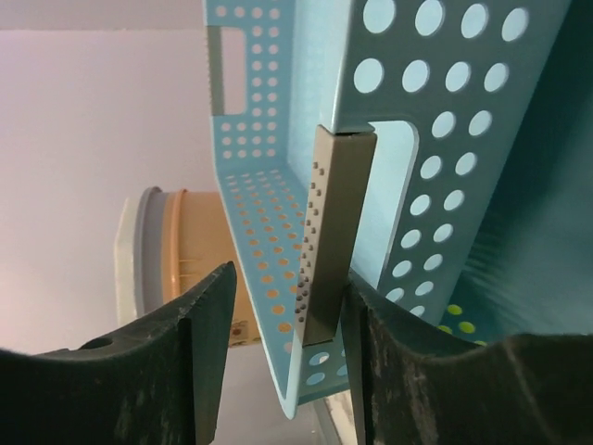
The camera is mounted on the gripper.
If I drew a straight line from point [34, 138] to point [231, 285], how long would it be? Measure in centimeters.
69.5

Which is more close to camera, point [215, 228] or point [137, 191]?
point [215, 228]

Check which of point [231, 285] and point [246, 409] is farther from the camera.
point [246, 409]

What distance is point [334, 315] from the camera at? Measure in centimeters.
13.7

